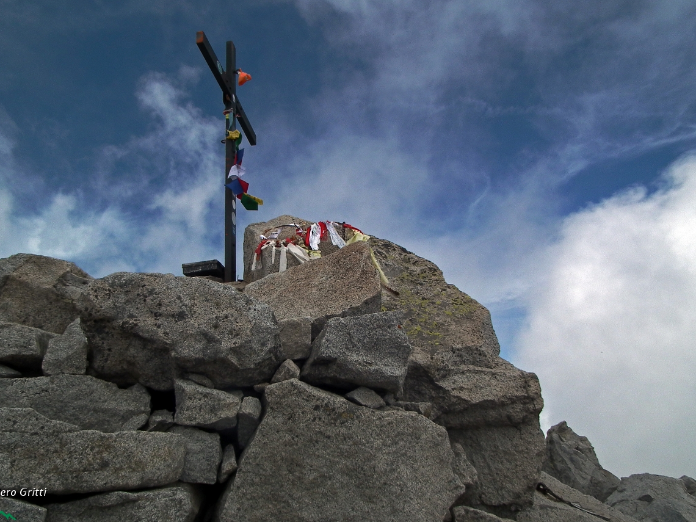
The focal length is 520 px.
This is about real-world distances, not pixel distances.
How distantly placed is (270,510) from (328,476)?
1.75 ft

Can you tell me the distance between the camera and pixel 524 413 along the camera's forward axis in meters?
5.73

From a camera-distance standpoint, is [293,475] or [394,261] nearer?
[293,475]

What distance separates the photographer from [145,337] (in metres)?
4.61

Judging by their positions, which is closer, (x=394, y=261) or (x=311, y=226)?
(x=394, y=261)

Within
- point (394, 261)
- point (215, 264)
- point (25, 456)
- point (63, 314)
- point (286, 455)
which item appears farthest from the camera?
point (215, 264)

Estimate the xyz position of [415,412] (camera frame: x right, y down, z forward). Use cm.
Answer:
(65, 146, 504)

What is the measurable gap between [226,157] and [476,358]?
763 cm

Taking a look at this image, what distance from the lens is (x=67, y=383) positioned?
4.43 meters

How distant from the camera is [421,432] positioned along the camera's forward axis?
15.7 ft

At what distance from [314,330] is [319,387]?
76cm

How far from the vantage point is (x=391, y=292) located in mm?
7195

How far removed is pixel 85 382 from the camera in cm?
448

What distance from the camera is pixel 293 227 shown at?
1108 cm

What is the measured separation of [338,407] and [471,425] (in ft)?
6.40

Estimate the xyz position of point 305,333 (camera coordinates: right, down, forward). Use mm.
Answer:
(-439, 744, 5347)

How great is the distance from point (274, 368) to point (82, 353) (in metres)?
1.74

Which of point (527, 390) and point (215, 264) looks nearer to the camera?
point (527, 390)

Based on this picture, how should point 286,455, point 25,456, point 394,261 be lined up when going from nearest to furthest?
point 25,456 < point 286,455 < point 394,261

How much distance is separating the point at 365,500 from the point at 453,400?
1.73m

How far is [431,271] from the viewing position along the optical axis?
26.5 ft

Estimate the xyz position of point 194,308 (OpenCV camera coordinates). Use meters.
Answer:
(-1.43, 0.45, 4.81)

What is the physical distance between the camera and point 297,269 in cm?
698
